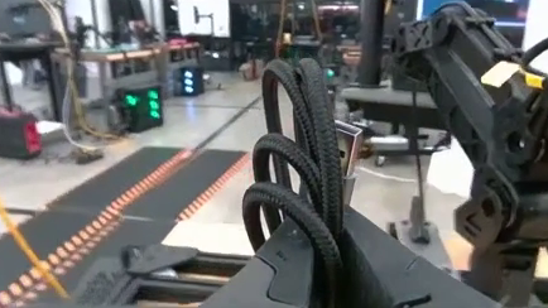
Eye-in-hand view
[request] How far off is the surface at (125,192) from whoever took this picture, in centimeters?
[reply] 275.7 cm
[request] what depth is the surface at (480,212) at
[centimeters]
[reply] 36.5 cm
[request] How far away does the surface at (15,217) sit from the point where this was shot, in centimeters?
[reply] 242.0 cm
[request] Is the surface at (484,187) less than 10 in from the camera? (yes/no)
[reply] no
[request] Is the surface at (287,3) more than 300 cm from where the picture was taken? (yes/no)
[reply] yes
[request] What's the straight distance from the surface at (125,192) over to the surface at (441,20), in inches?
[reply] 103.4 in
